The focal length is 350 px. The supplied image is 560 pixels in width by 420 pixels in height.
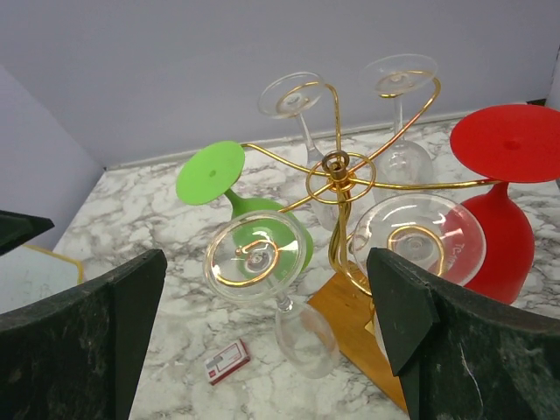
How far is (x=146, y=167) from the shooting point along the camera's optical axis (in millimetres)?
992

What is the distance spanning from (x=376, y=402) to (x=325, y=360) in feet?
0.581

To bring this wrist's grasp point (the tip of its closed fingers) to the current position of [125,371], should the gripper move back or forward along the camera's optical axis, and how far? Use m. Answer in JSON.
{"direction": "back", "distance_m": 0.041}

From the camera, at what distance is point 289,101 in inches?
13.38

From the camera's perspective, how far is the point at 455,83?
2.312 feet

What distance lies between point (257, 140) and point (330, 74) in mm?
264

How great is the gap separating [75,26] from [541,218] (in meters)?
0.963

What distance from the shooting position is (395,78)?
0.306 meters

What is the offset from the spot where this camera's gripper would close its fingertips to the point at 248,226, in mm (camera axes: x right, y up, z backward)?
(-16, 8, -90)

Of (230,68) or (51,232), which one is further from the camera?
(51,232)

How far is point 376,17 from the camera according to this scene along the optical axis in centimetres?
62.9

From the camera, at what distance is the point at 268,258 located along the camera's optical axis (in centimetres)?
22.5

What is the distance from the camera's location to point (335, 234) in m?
0.318

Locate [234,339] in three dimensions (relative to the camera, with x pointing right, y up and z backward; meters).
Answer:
(-0.077, -0.210, -0.568)

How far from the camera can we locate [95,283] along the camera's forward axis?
0.333 ft

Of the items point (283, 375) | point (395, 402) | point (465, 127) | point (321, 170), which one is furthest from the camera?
point (283, 375)

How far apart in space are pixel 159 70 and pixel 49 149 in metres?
0.421

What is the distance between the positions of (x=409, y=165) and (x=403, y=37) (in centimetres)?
41.6

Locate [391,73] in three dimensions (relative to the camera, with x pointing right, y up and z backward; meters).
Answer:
(0.100, 0.125, -0.311)

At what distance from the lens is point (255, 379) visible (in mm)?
516

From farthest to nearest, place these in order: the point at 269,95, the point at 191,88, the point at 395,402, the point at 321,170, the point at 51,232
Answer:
the point at 51,232 → the point at 191,88 → the point at 395,402 → the point at 269,95 → the point at 321,170

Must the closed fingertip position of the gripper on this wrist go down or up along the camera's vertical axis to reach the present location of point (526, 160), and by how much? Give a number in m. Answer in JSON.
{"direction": "up", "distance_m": 0.049}

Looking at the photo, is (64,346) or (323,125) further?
(323,125)

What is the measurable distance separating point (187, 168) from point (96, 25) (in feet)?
1.970

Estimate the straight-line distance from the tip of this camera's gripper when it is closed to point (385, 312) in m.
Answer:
0.054

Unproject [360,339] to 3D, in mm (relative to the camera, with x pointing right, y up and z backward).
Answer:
(111, -182, -486)
